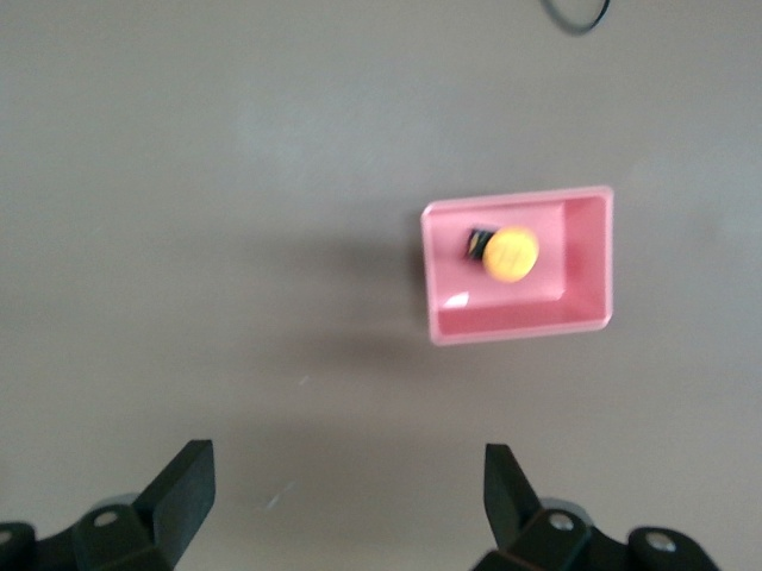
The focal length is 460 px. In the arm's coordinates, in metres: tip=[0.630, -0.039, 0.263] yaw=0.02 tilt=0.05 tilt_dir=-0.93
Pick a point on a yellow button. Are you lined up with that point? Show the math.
Yellow button: pixel (512, 250)
Spot straight below the gripper: (360, 305)
Gap right in the image: about 0.115 m
Gap up in the image: about 0.057 m
Image right, in the arm's axes = (cos(yaw), sin(yaw)) = (cos(0.02), sin(0.02)) = (1.000, 0.020)
Image up, in the arm's axes = (-sin(yaw), cos(yaw)) = (-0.020, 1.000)
Move = gap right * image right + gap up * image up = 0.115 * (1.000, 0.020) + 0.057 * (-0.020, 1.000) = (0.114, 0.059) m
Target = tip + move = (0.630, -0.039) + (0.114, 0.059) = (0.744, 0.020) m
Distance to move = sqrt(0.114^2 + 0.059^2) = 0.128 m
Lined up (within 0.02 m)? 0.128 >= 0.02, so no
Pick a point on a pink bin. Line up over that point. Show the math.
Pink bin: pixel (562, 296)
Spot straight below the gripper: (360, 305)
Gap right in the image: about 0.189 m
Gap up in the image: about 0.006 m
Image right, in the arm's axes = (cos(yaw), sin(yaw)) = (cos(0.02), sin(0.02)) = (1.000, 0.020)
Image up, in the arm's axes = (-sin(yaw), cos(yaw)) = (-0.020, 1.000)
Move = gap right * image right + gap up * image up = 0.189 * (1.000, 0.020) + 0.006 * (-0.020, 1.000) = (0.189, 0.010) m
Target = tip + move = (0.630, -0.039) + (0.189, 0.010) = (0.819, -0.029) m
Distance to move = sqrt(0.189^2 + 0.010^2) = 0.189 m
Lined up before the move (within 0.02 m)? 0.189 >= 0.02, so no
